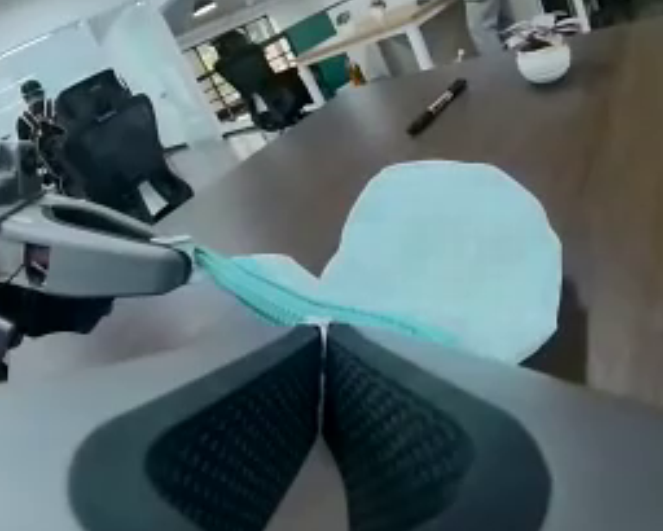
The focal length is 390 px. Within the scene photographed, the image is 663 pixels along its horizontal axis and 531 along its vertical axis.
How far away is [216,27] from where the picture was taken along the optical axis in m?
4.27

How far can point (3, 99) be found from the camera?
3.34 metres

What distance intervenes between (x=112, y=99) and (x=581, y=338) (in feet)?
5.98

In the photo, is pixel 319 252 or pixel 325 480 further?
pixel 319 252

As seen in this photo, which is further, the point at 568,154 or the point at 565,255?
the point at 568,154

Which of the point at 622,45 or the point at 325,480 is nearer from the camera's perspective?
the point at 325,480

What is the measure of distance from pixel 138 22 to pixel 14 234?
518.9 cm

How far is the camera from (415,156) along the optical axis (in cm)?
40.1

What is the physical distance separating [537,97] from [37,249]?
17.93 inches

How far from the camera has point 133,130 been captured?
1.57 metres

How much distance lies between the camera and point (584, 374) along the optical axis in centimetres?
16.1

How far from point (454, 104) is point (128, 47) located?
16.302 ft

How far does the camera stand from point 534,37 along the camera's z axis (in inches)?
13.49

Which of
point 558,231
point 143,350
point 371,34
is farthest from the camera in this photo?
point 371,34

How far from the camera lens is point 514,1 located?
6.532 feet

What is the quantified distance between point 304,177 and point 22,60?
16.129ft

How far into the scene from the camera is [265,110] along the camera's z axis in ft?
9.54

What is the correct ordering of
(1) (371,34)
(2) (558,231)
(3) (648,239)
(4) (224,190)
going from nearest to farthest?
1. (3) (648,239)
2. (2) (558,231)
3. (4) (224,190)
4. (1) (371,34)

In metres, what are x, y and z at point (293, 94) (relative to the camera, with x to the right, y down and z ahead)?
(-0.306, -1.349, 2.897)

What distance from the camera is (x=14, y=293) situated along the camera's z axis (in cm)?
18.5

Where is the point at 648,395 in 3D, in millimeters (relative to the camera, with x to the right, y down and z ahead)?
(124, 61, 138)

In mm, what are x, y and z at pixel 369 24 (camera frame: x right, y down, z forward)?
(247, -1482, 2105)

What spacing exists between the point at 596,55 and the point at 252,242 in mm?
463
